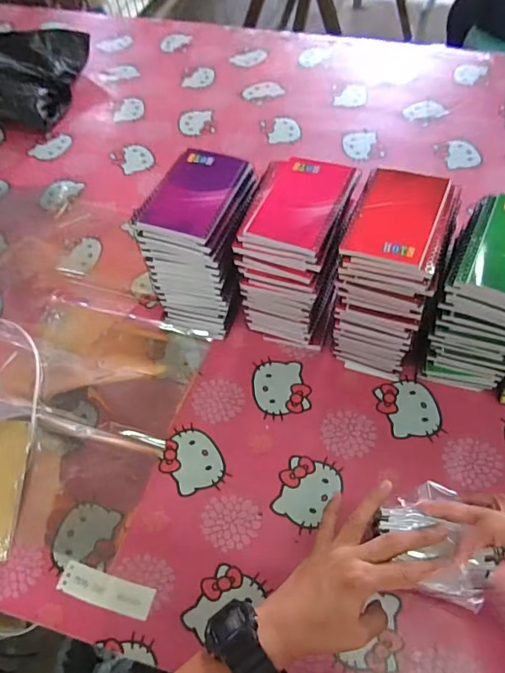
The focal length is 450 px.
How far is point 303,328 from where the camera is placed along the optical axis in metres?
0.590

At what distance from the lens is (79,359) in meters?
0.633

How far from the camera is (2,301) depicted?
0.716 m

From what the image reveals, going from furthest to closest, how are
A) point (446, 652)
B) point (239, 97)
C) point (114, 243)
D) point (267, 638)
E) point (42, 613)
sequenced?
point (239, 97)
point (114, 243)
point (42, 613)
point (446, 652)
point (267, 638)

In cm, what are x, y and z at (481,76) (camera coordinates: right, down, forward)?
(45.4, -48.8, 97.0)

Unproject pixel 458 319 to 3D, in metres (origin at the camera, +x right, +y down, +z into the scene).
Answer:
(0.222, -0.011, 0.481)

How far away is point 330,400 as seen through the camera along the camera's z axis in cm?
56.5

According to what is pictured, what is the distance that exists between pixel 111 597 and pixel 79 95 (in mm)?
952

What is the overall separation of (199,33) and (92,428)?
976mm

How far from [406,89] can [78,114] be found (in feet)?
2.103

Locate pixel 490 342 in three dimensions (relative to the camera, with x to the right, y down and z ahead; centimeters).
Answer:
(26.0, 1.3, 48.5)

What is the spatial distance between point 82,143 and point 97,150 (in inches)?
1.58

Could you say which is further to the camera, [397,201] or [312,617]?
[397,201]

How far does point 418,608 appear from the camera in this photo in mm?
406

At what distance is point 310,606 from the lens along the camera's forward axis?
0.983 feet

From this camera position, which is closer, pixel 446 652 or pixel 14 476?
pixel 446 652

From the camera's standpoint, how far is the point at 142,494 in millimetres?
511

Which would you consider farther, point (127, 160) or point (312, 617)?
point (127, 160)

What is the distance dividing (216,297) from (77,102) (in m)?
0.656

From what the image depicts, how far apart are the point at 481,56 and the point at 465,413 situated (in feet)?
2.771

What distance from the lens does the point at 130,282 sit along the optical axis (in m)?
0.717

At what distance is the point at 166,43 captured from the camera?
1.131 meters

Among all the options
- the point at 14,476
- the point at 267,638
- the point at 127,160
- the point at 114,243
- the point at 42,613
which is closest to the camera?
the point at 267,638
